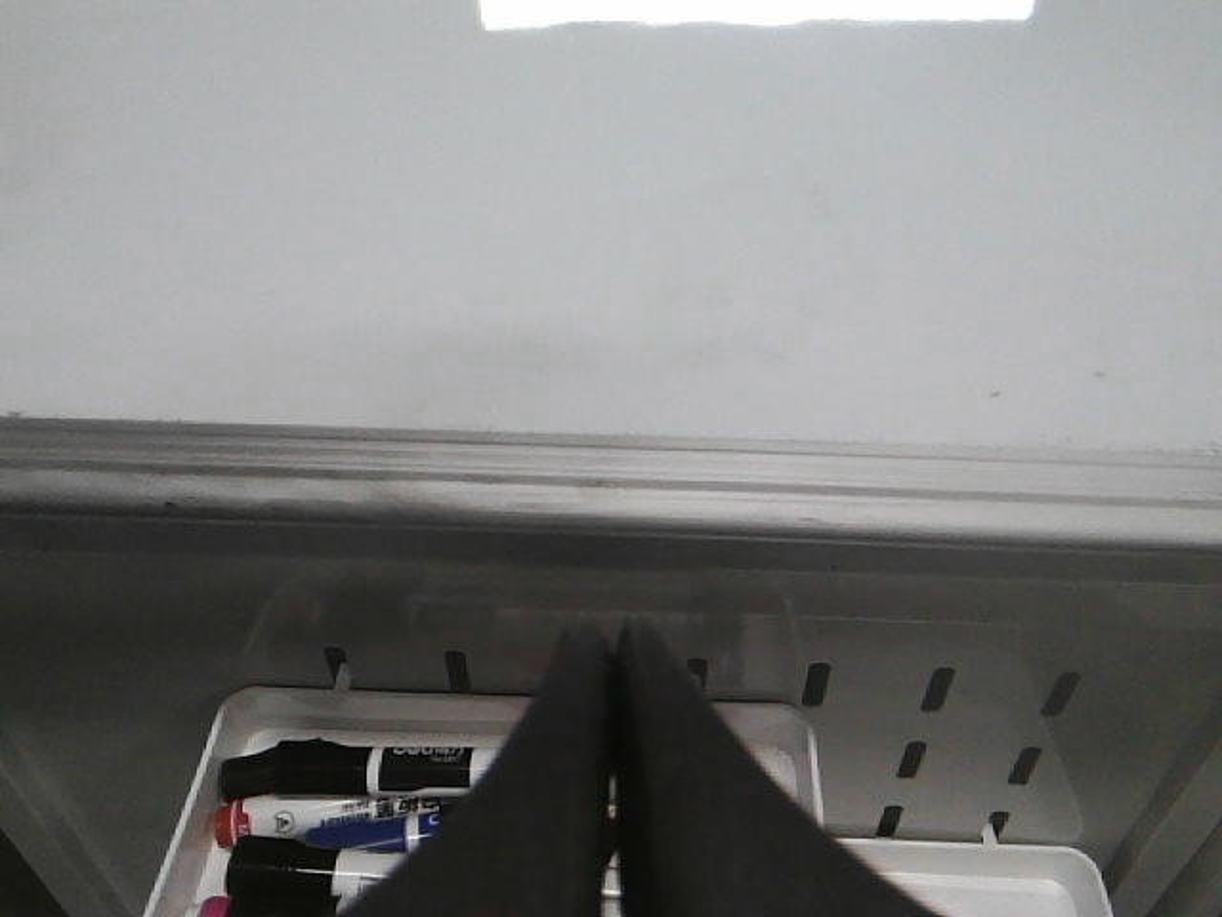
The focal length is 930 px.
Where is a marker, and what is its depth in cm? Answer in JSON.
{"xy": [294, 768], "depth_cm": 30.6}
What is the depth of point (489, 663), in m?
0.317
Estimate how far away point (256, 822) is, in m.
0.299
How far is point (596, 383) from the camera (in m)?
0.199
